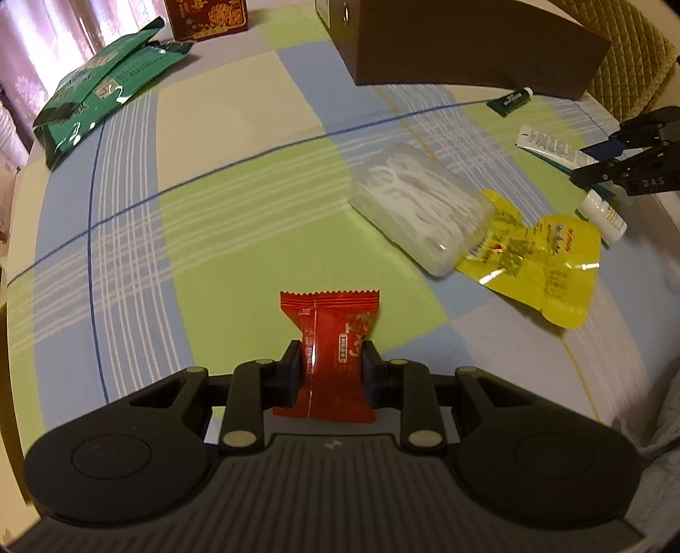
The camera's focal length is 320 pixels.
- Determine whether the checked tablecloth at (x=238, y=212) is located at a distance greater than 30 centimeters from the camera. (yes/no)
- no
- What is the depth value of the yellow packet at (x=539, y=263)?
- around 16.9 centimeters
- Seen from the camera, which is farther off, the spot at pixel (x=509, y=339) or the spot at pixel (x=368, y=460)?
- the spot at pixel (x=509, y=339)
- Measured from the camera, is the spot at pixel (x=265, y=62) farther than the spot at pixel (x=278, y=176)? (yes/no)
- yes
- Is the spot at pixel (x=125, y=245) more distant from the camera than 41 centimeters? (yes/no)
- no
